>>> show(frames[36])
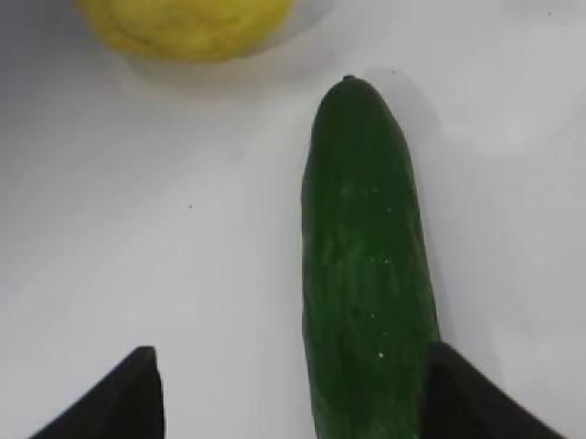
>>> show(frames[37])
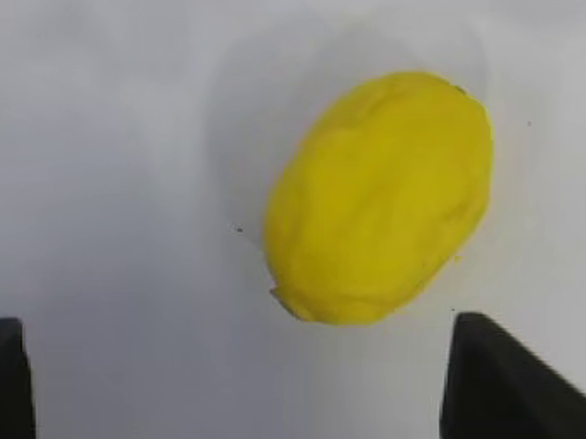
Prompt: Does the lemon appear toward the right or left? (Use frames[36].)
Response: left

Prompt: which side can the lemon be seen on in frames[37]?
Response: right

